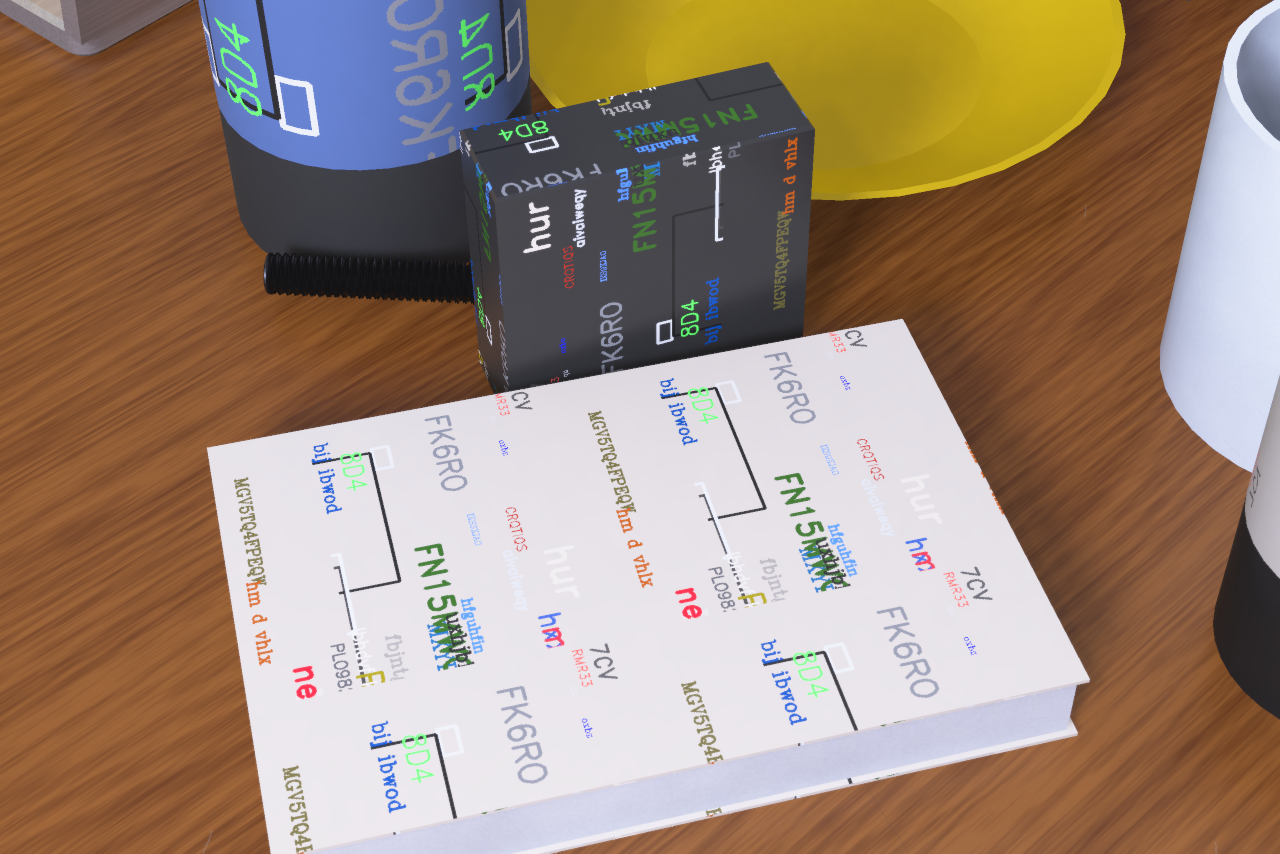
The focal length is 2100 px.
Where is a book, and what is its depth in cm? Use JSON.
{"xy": [628, 603], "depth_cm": 47.8}
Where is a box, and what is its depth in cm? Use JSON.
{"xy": [639, 228], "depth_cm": 51.1}
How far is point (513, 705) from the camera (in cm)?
45.8
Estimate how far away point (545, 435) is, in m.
0.52
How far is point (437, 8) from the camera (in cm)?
53.3
